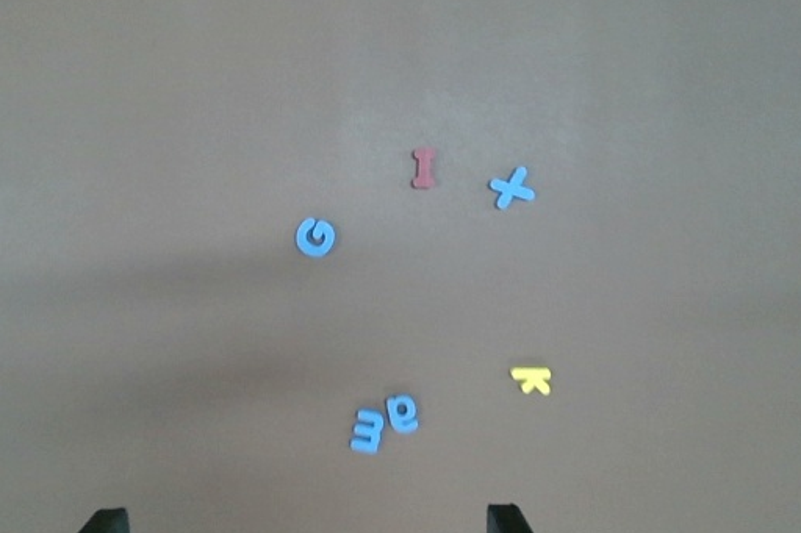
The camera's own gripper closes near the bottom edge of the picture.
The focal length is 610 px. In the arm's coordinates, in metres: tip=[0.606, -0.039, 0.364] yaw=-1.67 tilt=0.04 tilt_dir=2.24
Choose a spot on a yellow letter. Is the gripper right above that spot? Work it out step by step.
Yellow letter: pixel (531, 377)
Spot straight below the gripper: (345, 303)
Offset right in the image ≈ 0.161 m
Offset up in the image ≈ -0.065 m
Image right, in the arm's axes = (cos(yaw), sin(yaw)) = (cos(-1.67), sin(-1.67)) = (-0.099, -0.995)
Image up, in the arm's axes = (-sin(yaw), cos(yaw)) = (0.995, -0.099)
Move = offset right × image right + offset up × image up = 0.161 × (-0.099, -0.995) + (-0.065) × (0.995, -0.099) = (-0.081, -0.154) m
Goal = tip + move = (0.606, -0.039) + (-0.081, -0.154) = (0.525, -0.193) m
Distance to move = √((-0.081)² + (-0.154)²) = 0.174 m
Lined up (within 0.02 m)? 0.174 ≥ 0.02, so no
